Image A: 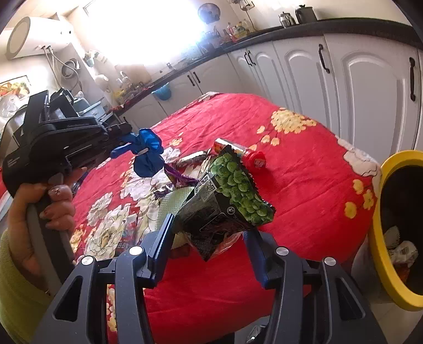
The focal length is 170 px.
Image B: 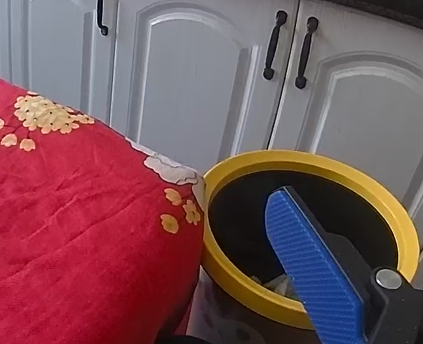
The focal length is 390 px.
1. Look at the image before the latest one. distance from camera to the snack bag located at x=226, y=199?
Depth: 9.7 centimeters.
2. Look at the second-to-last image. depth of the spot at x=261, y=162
Approximately 22.1 centimeters.
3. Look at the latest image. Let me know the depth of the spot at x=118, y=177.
Somewhere near 32.8 centimeters.
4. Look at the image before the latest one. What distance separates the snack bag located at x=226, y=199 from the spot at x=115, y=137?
I get 17.9 centimeters.
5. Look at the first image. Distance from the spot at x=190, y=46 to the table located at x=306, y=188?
Just about 220.1 centimeters.
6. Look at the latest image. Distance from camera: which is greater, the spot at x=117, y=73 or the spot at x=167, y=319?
That would be the spot at x=117, y=73.
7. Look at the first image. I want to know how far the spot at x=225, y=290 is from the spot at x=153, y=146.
About 19.9 centimeters, straight-line.
